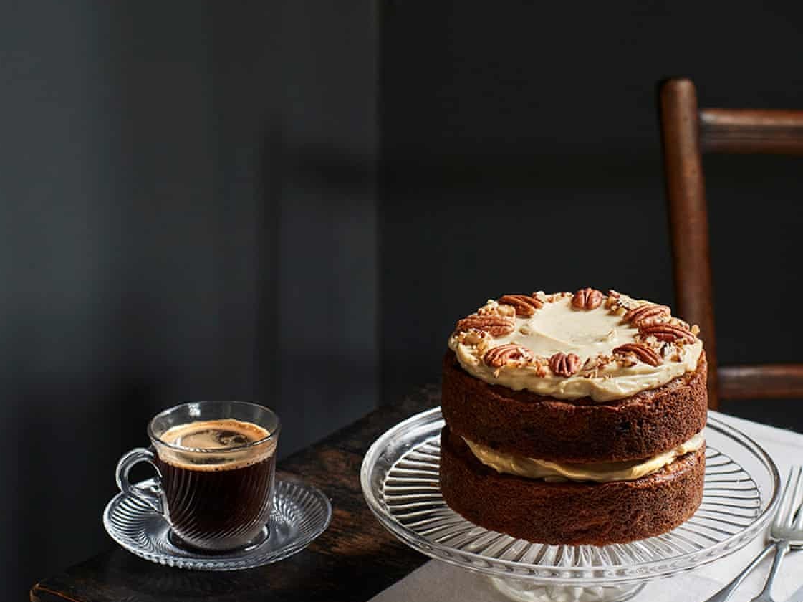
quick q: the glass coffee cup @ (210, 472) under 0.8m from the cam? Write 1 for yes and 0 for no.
0
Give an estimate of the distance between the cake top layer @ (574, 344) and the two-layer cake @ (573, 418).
Best guess: 0.08m.
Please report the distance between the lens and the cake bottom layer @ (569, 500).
Somewhere near 1.26m.
